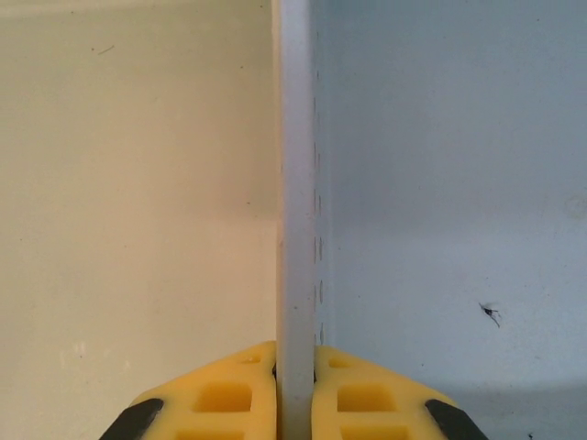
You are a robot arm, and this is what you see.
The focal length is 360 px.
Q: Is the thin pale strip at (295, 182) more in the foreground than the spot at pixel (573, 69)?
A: Yes.
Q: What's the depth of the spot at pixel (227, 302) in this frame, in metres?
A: About 0.150 m.
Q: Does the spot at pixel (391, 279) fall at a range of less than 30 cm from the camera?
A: Yes.
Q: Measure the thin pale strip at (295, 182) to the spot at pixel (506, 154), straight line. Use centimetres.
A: About 11.2 cm.
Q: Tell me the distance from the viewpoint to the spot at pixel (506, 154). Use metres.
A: About 0.142 m.
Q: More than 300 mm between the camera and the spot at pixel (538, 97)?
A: No.
